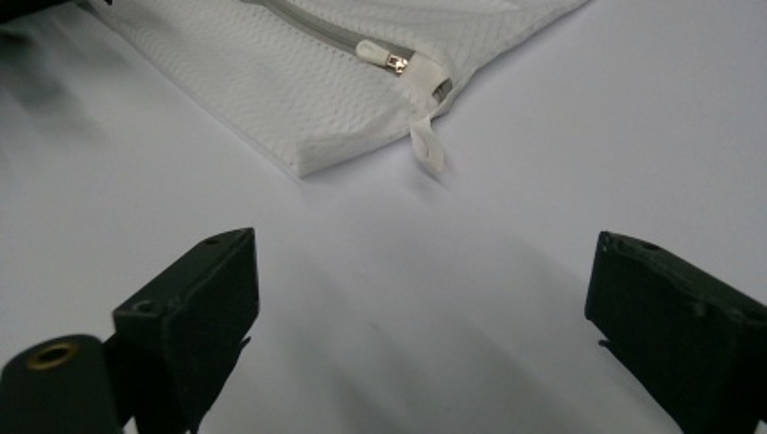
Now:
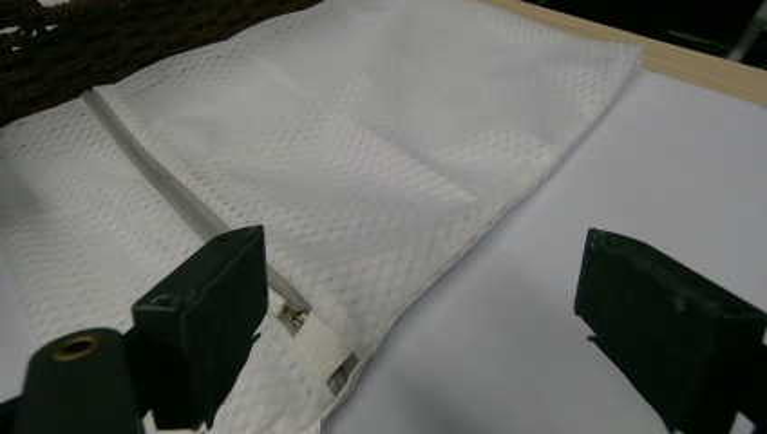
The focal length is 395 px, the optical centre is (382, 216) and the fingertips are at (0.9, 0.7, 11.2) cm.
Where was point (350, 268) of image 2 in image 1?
[442, 28]
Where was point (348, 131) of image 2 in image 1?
out of view
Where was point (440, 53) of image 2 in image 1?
out of view
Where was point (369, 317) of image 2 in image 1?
[460, 59]
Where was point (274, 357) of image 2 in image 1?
[386, 85]
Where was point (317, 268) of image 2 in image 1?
[415, 28]
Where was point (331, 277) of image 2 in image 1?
[428, 32]
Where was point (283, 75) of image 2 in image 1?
out of view
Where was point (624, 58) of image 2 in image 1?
out of view
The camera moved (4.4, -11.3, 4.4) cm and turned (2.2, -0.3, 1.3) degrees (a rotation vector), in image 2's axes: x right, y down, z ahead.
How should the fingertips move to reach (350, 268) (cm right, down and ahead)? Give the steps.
In image 1: (442, 28)
Lens distortion: small
Corrected for the turn = (442, 28) rotated by (-2.2, 0.3, -1.3) degrees = (439, 45)
Disparity in y = 45 - 268 = -223 px
Pixels from centre = 45 - 216 = -171 px
Depth = (focal length * move down - pixels from centre * move ahead) / disparity = (395 * (-11.3) - (-171) * 4.4) / (-223) = (-4463.5 - (-752.4)) / (-223) = -3711.1 / (-223) = 16.6 cm
Right of the camera = (x - centre x) * depth / focal length = (350 - 382) * 16.6 / 395 = -1.3 cm
Down from the camera = (y - centre y) * depth / focal length = (268 - 216) * 16.6 / 395 = 2.2 cm
Offset = (right, down, depth) - fingertips = (-1.3, 2.2, 16.6) - (0.9, 0.7, 11.2) = (-2.2, 1.5, 5.4) cm
Between the fingers? no
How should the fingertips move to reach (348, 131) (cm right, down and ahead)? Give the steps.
In image 1: out of view, so can't triangulate
Depth by eye ~ 24.8 cm
Right of the camera = (x - centre x) * depth / focal length = (348 - 382) * 24.8 / 395 = -2.1 cm
Down from the camera = (y - centre y) * depth / focal length = (131 - 216) * 24.8 / 395 = -5.3 cm
Offset = (right, down, depth) - fingertips = (-2.1, -5.3, 24.8) - (0.9, 0.7, 11.2) = (-3.0, -6.0, 13.6) cm
Between the fingers? no
